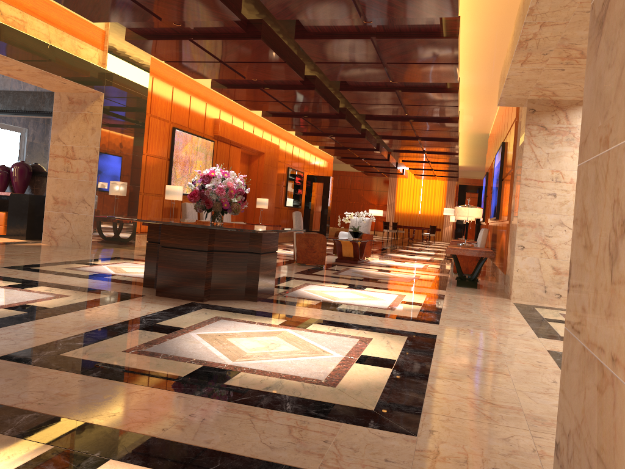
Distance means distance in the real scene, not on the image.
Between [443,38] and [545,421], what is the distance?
17.3 ft

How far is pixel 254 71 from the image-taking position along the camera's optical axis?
925 cm

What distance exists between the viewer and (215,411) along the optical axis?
8.10 feet

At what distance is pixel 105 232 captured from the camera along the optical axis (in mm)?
9795

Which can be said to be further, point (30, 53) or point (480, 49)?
point (480, 49)

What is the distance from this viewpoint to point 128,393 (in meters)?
2.60

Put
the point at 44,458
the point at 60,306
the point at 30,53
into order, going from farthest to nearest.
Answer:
the point at 30,53 → the point at 60,306 → the point at 44,458

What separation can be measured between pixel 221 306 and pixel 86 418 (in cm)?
279

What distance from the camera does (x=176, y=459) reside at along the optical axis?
6.47 feet

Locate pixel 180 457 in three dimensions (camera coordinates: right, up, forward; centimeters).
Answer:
(-49, -90, 200)

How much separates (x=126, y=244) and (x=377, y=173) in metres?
18.7

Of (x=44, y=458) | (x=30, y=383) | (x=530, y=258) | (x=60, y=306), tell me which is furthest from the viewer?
(x=530, y=258)

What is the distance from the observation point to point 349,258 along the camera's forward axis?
36.5 ft

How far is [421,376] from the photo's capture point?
3308 mm

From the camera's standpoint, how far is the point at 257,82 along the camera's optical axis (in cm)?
1039

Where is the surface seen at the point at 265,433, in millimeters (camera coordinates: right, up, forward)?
(-196, -925, 2265)

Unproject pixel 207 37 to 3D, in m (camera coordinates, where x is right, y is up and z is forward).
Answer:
(-1.50, 2.49, 7.70)

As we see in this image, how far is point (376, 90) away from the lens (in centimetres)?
995

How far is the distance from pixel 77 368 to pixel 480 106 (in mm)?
13416

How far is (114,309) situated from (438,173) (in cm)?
2154

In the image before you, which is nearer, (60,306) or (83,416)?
(83,416)

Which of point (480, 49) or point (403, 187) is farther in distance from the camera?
point (403, 187)

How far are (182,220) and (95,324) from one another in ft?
6.91
